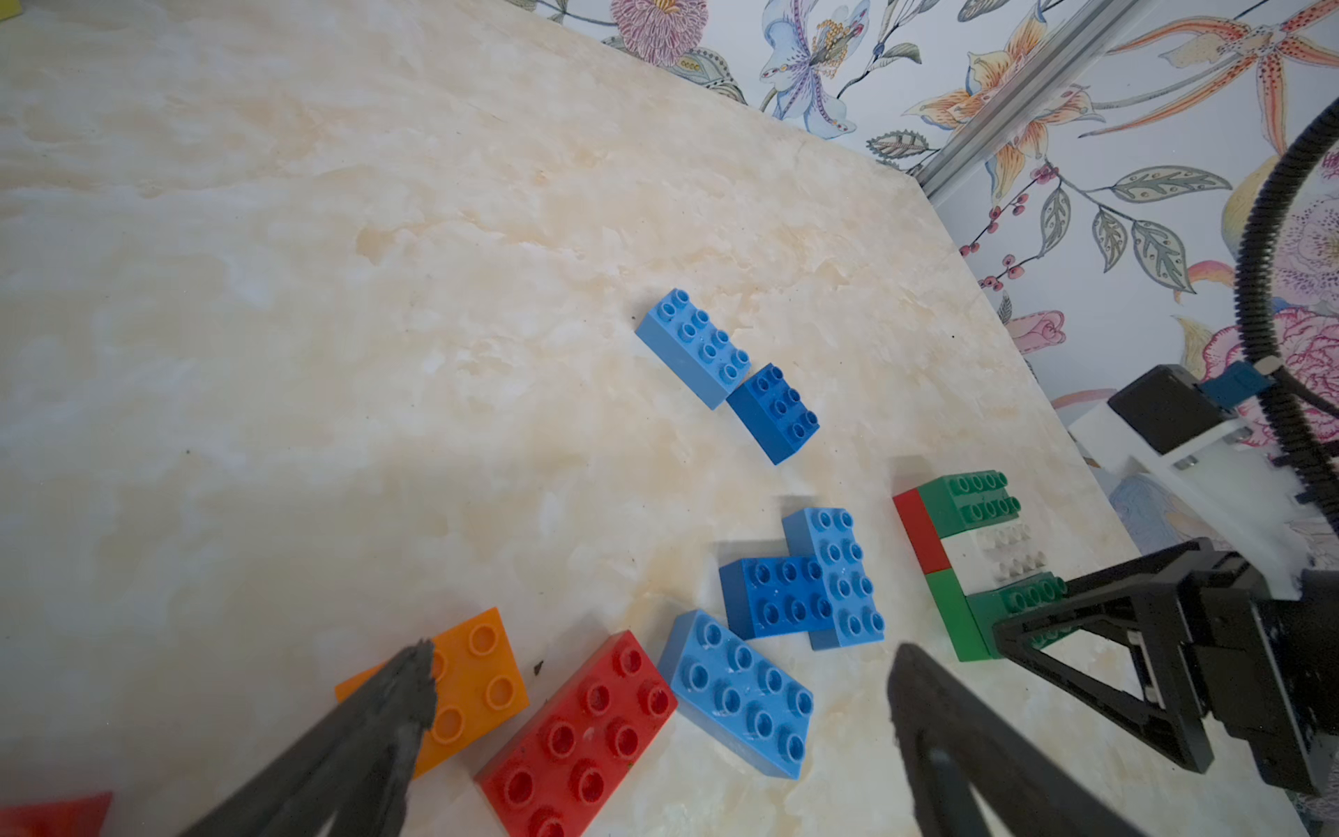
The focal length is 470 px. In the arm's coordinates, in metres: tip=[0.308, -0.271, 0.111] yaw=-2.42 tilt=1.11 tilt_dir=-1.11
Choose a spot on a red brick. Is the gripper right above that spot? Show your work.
Red brick: pixel (580, 731)
Spot straight below the gripper: (546, 698)
Gap right in the image ≈ 0.010 m
Gap up in the image ≈ -0.008 m
Image right, in the arm's axes = (cos(yaw), sin(yaw)) = (cos(-2.42), sin(-2.42)) = (-0.751, -0.661)
Image up, in the arm's axes = (-sin(yaw), cos(yaw)) = (0.661, -0.751)
Move = gap right × image right + gap up × image up = 0.010 × (-0.751, -0.661) + (-0.008) × (0.661, -0.751) = (-0.013, -0.001) m
New position = tip + move = (0.308, -0.271) + (-0.013, -0.001) = (0.295, -0.272) m
Distance to move = √((-0.013)² + (-0.001)²) = 0.013 m
Lined up (within 0.02 m)? 0.013 < 0.02, so yes
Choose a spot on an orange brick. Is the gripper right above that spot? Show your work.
Orange brick: pixel (475, 687)
Spot straight below the gripper: (546, 698)
Gap right in the image ≈ -0.024 m
Gap up in the image ≈ 0.003 m
Image right, in the arm's axes = (cos(yaw), sin(yaw)) = (cos(-2.42), sin(-2.42)) = (-0.751, -0.661)
Image up, in the arm's axes = (-sin(yaw), cos(yaw)) = (0.661, -0.751)
Move = gap right × image right + gap up × image up = -0.024 × (-0.751, -0.661) + 0.003 × (0.661, -0.751) = (0.020, 0.014) m
New position = tip + move = (0.308, -0.271) + (0.020, 0.014) = (0.328, -0.257) m
Distance to move = √(0.020² + 0.014²) = 0.024 m
Lined up (within 0.02 m)? 0.024 ≥ 0.02, so no
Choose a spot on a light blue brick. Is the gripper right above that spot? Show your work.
Light blue brick: pixel (739, 695)
Spot straight below the gripper: (546, 698)
Gap right in the image ≈ 0.071 m
Gap up in the image ≈ 0.002 m
Image right, in the arm's axes = (cos(yaw), sin(yaw)) = (cos(-2.42), sin(-2.42)) = (-0.751, -0.661)
Image up, in the arm's axes = (-sin(yaw), cos(yaw)) = (0.661, -0.751)
Move = gap right × image right + gap up × image up = 0.071 × (-0.751, -0.661) + 0.002 × (0.661, -0.751) = (-0.052, -0.048) m
New position = tip + move = (0.308, -0.271) + (-0.052, -0.048) = (0.256, -0.319) m
Distance to move = √((-0.052)² + (-0.048)²) = 0.071 m
Lined up (within 0.02 m)? 0.071 ≥ 0.02, so no
